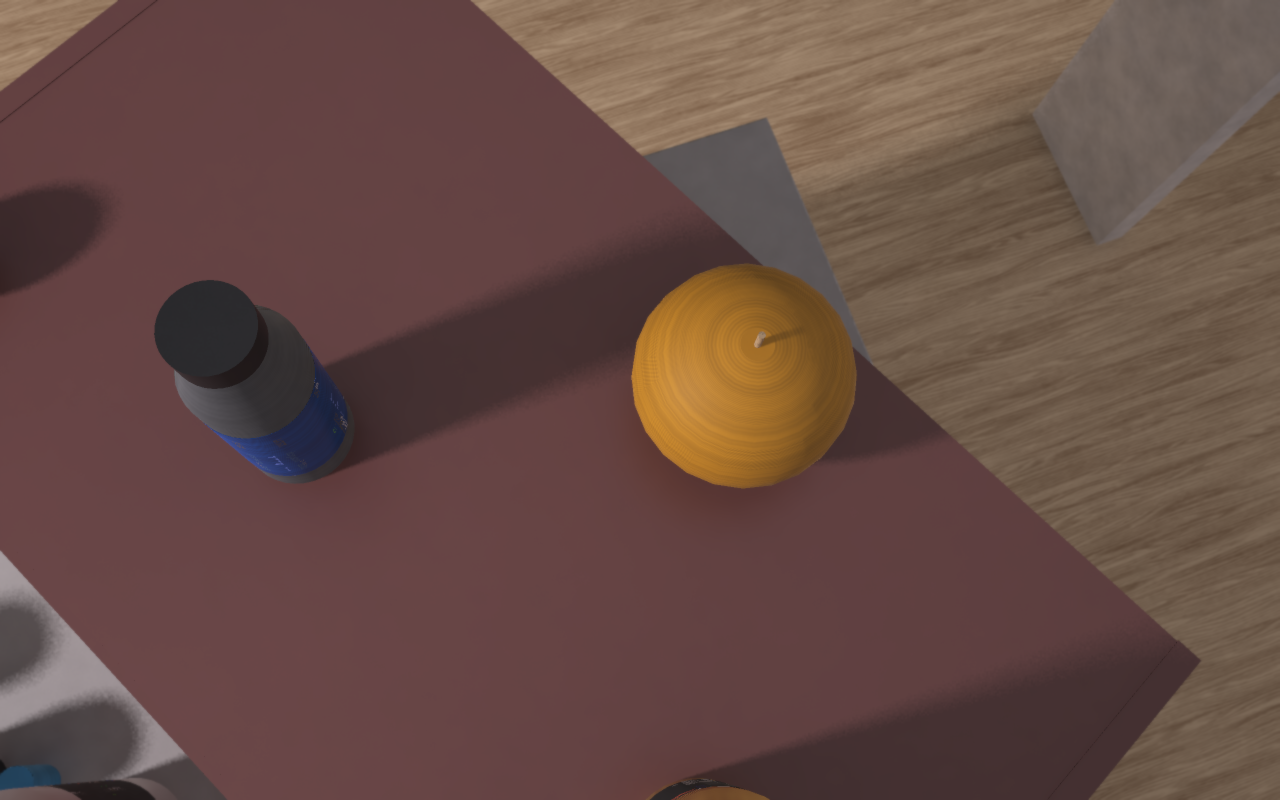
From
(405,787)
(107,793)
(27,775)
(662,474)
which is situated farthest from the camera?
(27,775)

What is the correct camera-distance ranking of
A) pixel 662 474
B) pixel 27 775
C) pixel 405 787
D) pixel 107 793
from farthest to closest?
pixel 27 775, pixel 107 793, pixel 662 474, pixel 405 787

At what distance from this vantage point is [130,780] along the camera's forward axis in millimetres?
807

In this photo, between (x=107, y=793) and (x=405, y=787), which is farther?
(x=107, y=793)

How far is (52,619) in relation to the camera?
861 millimetres

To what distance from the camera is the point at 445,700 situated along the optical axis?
0.456 metres

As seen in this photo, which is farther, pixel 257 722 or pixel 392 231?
pixel 392 231

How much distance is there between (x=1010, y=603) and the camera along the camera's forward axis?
18.75 inches

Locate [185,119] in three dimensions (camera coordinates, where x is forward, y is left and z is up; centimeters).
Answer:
(51.4, 19.1, 11.8)

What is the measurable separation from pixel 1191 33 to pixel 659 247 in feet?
3.571

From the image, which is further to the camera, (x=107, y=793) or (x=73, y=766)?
(x=73, y=766)

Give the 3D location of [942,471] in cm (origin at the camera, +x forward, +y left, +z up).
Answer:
(48.9, -12.1, -2.9)

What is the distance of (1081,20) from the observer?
1.778 m

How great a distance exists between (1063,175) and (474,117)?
4.487ft

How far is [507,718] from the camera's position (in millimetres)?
456

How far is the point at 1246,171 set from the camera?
5.662 ft

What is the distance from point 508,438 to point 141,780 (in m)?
0.500

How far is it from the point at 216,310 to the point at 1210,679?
4.888 feet

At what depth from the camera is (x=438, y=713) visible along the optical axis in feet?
1.493

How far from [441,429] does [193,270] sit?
0.399 ft

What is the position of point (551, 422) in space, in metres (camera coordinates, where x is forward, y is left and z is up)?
(0.487, 0.035, -0.009)

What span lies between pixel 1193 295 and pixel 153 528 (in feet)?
5.051

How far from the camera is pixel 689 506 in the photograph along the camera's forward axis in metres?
0.480
